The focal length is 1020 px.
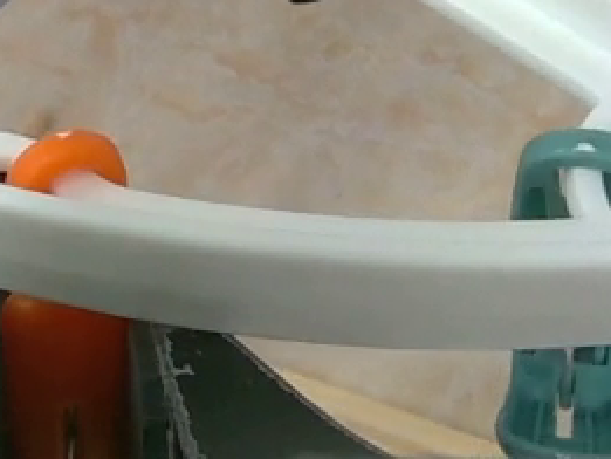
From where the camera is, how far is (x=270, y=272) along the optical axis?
10.4cm

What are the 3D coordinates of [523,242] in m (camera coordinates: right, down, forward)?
(0.021, 0.001, 0.110)

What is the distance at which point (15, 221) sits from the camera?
0.330 ft

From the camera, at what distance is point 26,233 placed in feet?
0.332

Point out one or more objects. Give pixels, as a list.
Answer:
- hanger (333, 247)
- orange clip (66, 457)

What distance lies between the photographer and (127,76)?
71.7cm

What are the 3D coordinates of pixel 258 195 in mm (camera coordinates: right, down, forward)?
(-32, -22, 651)

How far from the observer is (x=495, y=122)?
66.1 centimetres

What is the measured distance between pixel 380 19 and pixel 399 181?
13.7 cm

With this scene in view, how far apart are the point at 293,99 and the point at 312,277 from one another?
59.0 centimetres

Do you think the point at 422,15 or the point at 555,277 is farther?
the point at 422,15

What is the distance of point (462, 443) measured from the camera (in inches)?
20.59

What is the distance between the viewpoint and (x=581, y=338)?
0.116 metres

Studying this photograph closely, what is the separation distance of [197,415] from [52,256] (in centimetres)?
2.8

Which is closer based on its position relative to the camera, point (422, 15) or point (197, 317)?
point (197, 317)

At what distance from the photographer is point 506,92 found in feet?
2.205

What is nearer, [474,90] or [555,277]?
[555,277]

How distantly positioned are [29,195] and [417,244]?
0.040 meters
